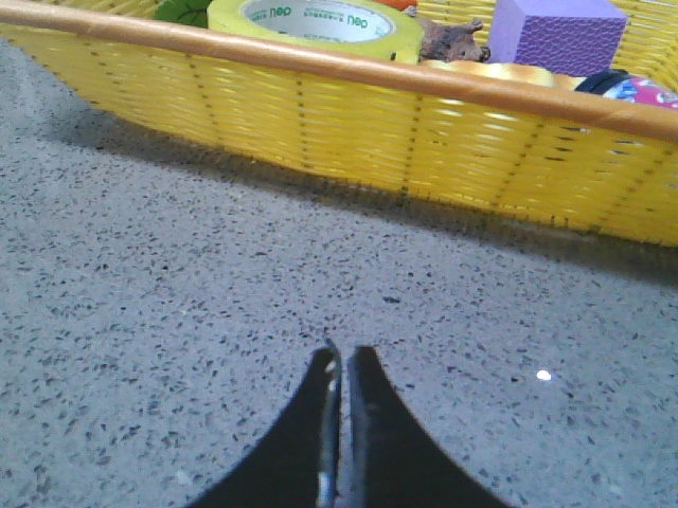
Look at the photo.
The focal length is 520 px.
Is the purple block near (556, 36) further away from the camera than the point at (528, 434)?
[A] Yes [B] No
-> A
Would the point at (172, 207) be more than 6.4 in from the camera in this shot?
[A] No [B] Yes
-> B
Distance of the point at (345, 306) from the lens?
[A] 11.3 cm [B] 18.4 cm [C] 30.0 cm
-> B
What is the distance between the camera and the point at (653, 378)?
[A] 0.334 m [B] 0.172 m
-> B
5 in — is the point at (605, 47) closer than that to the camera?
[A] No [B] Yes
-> A
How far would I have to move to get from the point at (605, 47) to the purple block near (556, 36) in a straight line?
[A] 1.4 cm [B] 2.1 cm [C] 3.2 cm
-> C
